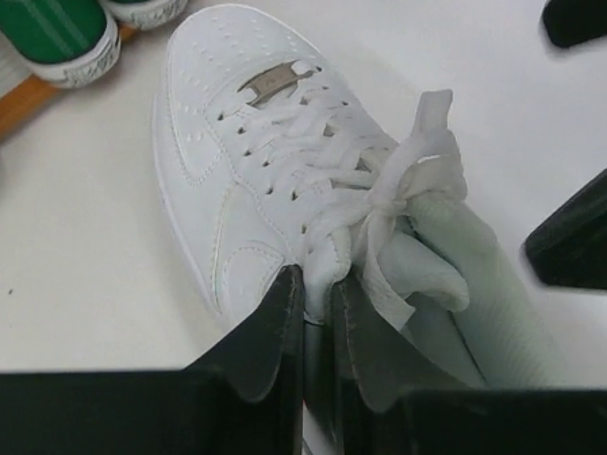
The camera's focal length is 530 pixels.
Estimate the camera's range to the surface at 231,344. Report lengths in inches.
3.6
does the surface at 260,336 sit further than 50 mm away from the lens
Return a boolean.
True
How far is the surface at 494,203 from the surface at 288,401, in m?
0.260
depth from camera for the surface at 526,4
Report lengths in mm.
369
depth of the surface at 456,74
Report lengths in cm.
35.6
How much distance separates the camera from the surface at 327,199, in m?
0.139
